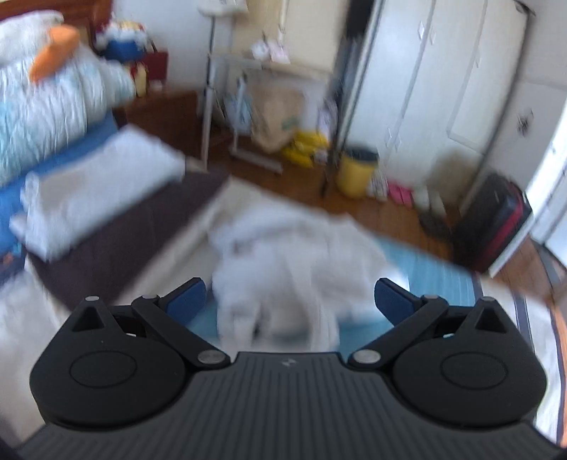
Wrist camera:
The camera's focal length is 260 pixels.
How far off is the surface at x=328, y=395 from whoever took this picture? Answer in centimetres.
About 4.7 centimetres

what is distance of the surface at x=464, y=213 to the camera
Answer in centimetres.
About 133.2 centimetres

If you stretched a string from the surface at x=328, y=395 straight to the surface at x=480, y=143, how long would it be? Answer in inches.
About 80.5 inches

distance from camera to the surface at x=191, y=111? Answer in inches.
About 45.7 inches

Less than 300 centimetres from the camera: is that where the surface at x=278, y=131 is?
Yes

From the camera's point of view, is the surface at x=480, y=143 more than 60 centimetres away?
Yes

